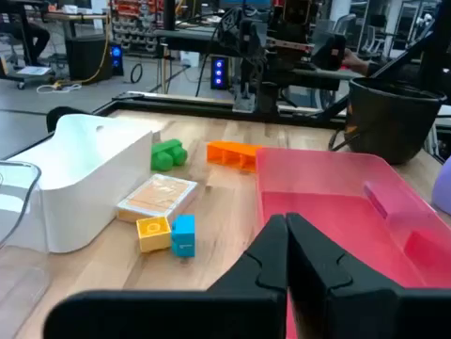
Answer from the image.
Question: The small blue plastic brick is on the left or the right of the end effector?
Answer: left

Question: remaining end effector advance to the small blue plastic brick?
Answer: roughly 6.9 inches

